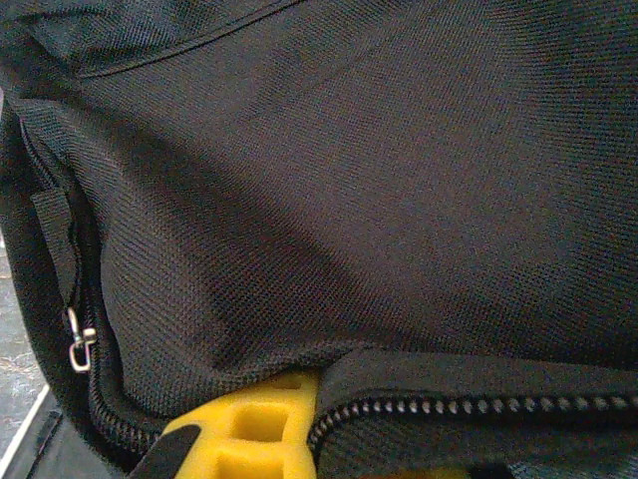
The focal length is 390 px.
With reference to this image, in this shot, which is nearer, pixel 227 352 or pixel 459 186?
pixel 227 352

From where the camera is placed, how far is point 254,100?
0.477 feet

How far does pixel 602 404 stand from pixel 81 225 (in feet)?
0.41

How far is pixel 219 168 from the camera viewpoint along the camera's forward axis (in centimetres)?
13.1

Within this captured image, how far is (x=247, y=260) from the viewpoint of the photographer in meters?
0.10

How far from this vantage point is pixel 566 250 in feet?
0.34

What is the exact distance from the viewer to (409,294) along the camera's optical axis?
109mm

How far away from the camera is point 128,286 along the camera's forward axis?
91 mm

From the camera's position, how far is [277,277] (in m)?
0.10

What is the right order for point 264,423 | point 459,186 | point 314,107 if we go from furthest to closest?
1. point 314,107
2. point 459,186
3. point 264,423

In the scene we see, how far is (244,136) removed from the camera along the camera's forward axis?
141mm

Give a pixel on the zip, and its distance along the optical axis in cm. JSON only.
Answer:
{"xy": [469, 407], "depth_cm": 5.5}

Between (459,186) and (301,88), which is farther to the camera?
(301,88)

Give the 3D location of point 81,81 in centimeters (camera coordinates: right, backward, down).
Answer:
(-9.5, -15.1, -6.1)

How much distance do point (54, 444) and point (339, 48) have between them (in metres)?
0.20

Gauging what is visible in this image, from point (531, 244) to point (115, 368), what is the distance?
0.11 meters

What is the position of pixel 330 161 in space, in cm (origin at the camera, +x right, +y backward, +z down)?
(0.2, -13.2, -2.5)

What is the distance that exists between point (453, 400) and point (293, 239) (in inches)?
2.63
